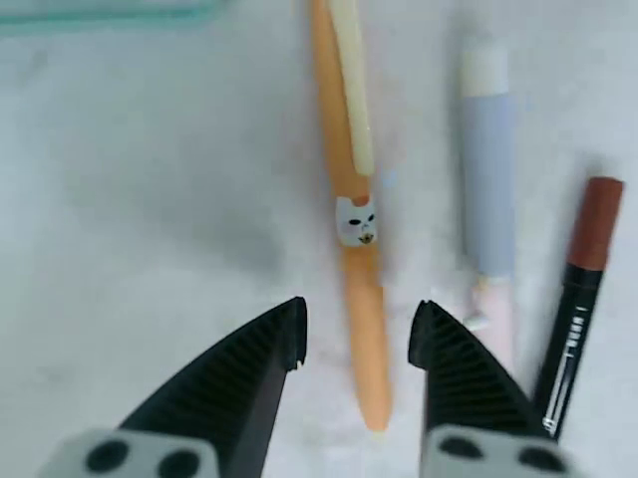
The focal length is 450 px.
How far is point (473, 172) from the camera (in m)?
0.130
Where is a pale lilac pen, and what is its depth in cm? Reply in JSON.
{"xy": [489, 208], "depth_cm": 13.2}
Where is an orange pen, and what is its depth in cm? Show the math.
Position in the image: (354, 228)
Endpoints: (336, 216), (374, 212)
Size in the image = √((374 - 336)² + (216 - 212)²) = 38 px
Physical size ≈ 1.1 cm
Distance = focal length × physical size / size in the image = 450 × 1.1 / 38 = 13.0 cm
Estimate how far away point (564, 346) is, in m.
0.145
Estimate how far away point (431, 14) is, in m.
0.117
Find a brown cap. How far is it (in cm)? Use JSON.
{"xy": [597, 224], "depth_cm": 12.9}
